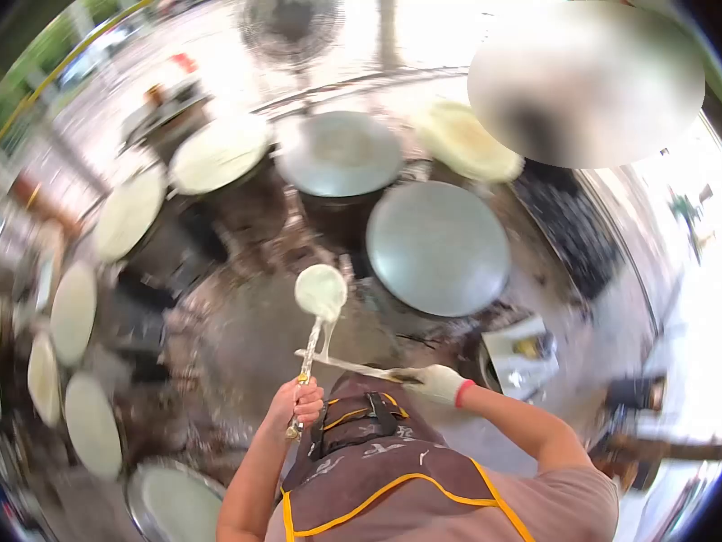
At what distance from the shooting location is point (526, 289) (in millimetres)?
1765

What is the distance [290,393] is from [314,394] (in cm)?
3.9

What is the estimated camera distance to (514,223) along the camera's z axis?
1.750 meters

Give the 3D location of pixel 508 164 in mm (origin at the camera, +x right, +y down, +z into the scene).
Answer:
(508, -364, 805)

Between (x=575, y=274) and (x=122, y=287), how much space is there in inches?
100.02

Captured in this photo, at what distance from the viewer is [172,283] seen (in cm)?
103.6

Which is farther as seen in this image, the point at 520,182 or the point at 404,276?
the point at 520,182

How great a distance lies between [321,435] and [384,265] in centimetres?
42.9

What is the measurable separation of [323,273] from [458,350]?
2.480 ft

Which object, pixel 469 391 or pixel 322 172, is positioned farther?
pixel 322 172

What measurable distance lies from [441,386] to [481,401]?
0.086 meters

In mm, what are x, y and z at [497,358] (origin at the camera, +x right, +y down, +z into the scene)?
(537, 338, 949)

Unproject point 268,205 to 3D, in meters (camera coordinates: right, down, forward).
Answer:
(-0.366, -0.263, 1.042)

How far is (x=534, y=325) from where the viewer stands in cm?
96.8

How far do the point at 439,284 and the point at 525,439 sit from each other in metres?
0.435

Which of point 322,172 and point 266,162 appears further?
point 266,162

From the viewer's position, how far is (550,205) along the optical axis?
1686 mm

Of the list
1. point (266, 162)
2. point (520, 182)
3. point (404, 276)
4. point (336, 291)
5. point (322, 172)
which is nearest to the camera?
point (336, 291)

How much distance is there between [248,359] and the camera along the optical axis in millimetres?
1359

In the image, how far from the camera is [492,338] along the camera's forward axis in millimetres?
966

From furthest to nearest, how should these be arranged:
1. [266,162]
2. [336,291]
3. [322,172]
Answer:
1. [266,162]
2. [322,172]
3. [336,291]

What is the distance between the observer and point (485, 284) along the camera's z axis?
27.35 inches

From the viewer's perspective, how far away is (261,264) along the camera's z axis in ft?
5.027
